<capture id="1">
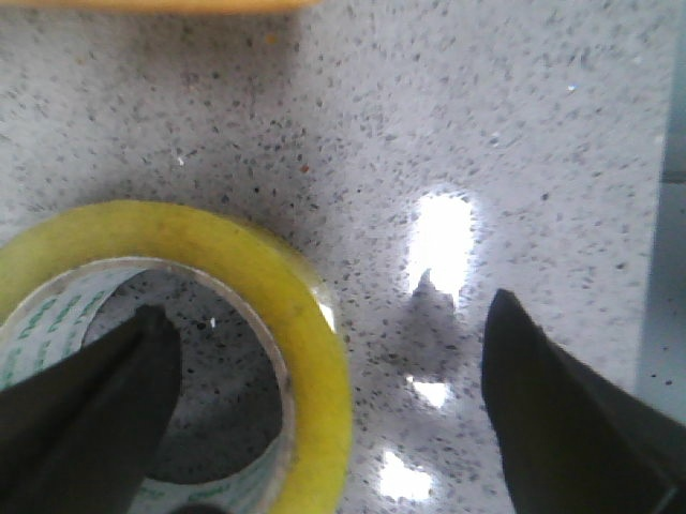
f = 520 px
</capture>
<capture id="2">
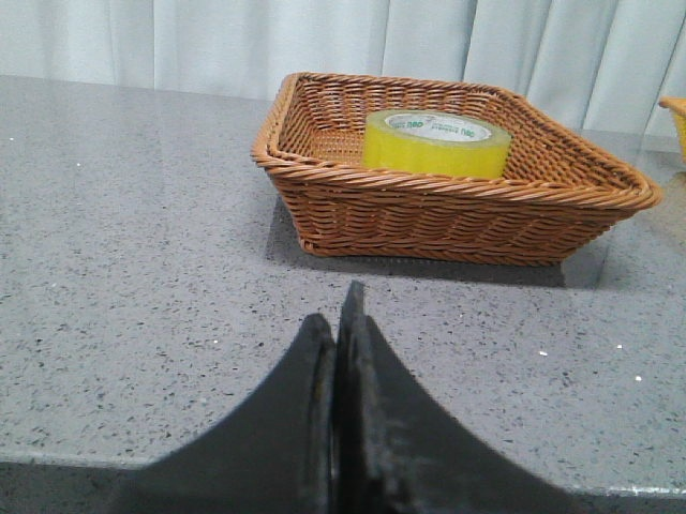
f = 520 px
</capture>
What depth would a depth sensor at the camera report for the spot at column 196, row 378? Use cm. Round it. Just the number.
23
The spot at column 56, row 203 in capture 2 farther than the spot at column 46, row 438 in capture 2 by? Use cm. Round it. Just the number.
18
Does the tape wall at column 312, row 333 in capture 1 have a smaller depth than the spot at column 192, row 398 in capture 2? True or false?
True.
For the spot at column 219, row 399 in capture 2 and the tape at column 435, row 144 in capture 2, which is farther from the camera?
tape at column 435, row 144 in capture 2
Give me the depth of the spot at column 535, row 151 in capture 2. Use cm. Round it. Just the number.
45
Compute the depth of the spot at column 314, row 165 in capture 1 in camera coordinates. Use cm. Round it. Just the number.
18
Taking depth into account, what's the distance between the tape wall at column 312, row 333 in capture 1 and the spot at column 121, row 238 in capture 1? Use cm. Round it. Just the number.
6
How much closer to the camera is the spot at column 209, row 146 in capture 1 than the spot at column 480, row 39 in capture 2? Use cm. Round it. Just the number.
53
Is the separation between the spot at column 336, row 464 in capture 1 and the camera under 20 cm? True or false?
True.
